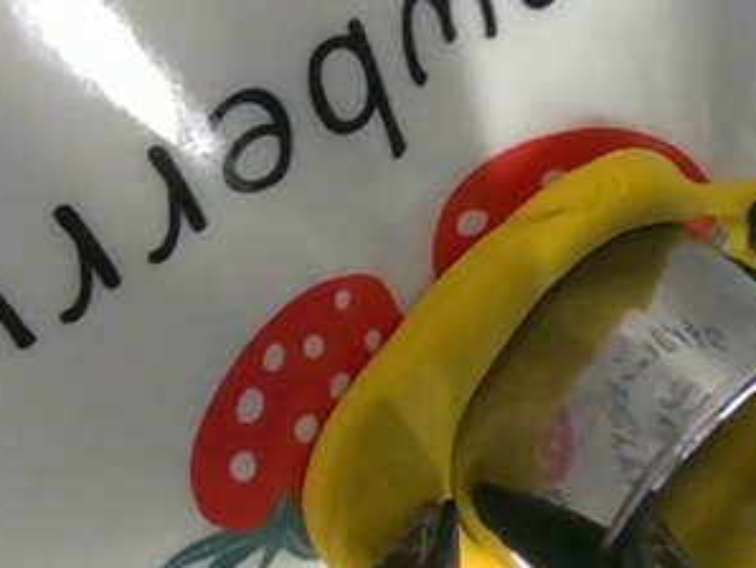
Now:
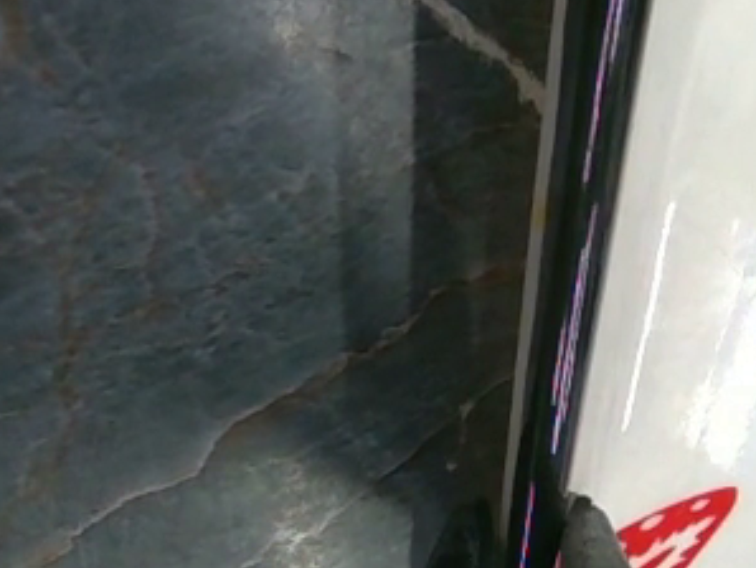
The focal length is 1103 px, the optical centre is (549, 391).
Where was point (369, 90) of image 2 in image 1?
out of view
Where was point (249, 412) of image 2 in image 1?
out of view
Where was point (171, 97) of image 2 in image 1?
out of view
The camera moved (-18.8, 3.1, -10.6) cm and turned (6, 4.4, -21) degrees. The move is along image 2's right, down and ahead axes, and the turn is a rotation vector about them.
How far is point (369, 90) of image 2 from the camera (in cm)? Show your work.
In image 1: out of view, so can't triangulate
Estimated depth ≈ 10.0 cm
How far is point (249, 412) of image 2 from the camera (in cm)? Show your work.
In image 1: out of view, so can't triangulate
Estimated depth ≈ 11.9 cm
